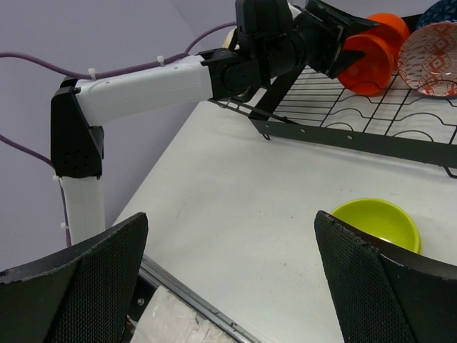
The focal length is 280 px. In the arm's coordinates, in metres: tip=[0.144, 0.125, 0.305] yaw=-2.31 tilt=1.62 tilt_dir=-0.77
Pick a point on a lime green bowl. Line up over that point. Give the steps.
Lime green bowl: pixel (376, 217)
Where the gripper would land: (373, 331)
Error right in the image ≈ 0.052 m
Error up in the image ≈ 0.120 m
Image right, in the arm's axes = (cos(yaw), sin(yaw)) = (cos(-2.31), sin(-2.31)) = (-0.674, -0.739)
Image up, in the arm's axes = (-sin(yaw), cos(yaw)) = (0.739, -0.674)
Move = error right * image right + error up * image up = 0.052 * (-0.674, -0.739) + 0.120 * (0.739, -0.674) = (0.054, -0.119) m
New position = tip + move = (0.144, 0.125) + (0.054, -0.119) = (0.198, 0.006) m
Distance to move = sqrt(0.054^2 + (-0.119)^2) = 0.131 m
Already lined up (within 0.02 m)? 0.131 >= 0.02, so no
